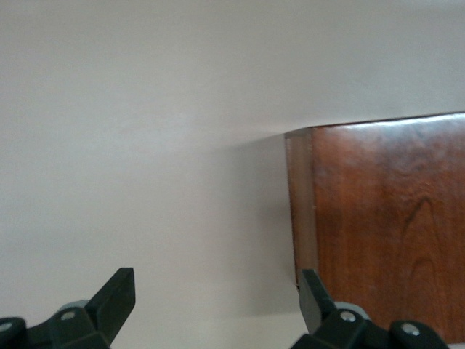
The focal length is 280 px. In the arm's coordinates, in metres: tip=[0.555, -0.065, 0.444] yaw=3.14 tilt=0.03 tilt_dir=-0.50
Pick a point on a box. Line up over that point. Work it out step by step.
Box: at (385, 241)
Going straight down, the gripper lands at: (235, 190)
Offset right in the picture ≈ 0.221 m
Offset up in the picture ≈ -0.053 m
Picture right, in the arm's axes = (cos(yaw), sin(yaw)) = (cos(3.14), sin(3.14)) = (-1.000, 0.002)
Picture up, in the arm's axes = (-sin(yaw), cos(yaw)) = (-0.002, -1.000)
Move = offset right × picture right + offset up × picture up = 0.221 × (-1.000, 0.002) + (-0.053) × (-0.002, -1.000) = (-0.221, 0.053) m
Target = tip + move = (0.555, -0.065) + (-0.221, 0.053) = (0.334, -0.012) m
Distance to move = √((-0.221)² + 0.053²) = 0.227 m
Lined up to begin with (within 0.02 m)? 0.227 ≥ 0.02, so no
